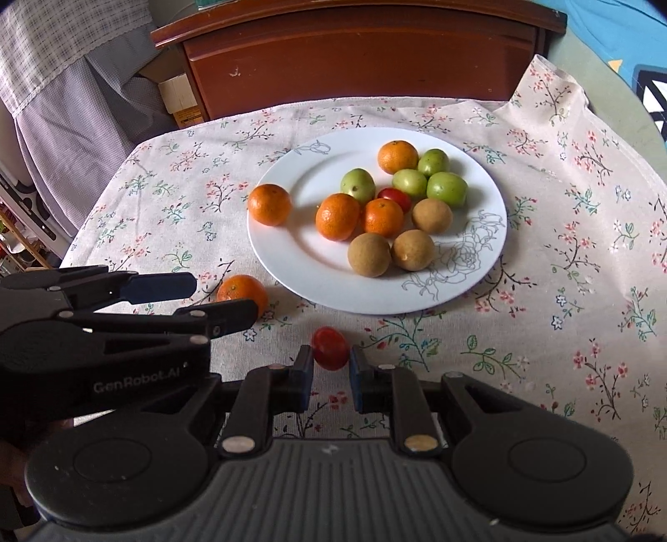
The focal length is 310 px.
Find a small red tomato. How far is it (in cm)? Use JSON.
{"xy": [329, 345], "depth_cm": 14.1}
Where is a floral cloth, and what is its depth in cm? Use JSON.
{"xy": [563, 326], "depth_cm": 16.4}
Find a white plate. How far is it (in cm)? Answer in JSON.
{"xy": [311, 266], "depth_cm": 21.0}
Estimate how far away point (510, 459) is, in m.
0.05
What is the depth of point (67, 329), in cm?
8.8
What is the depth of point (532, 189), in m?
0.24
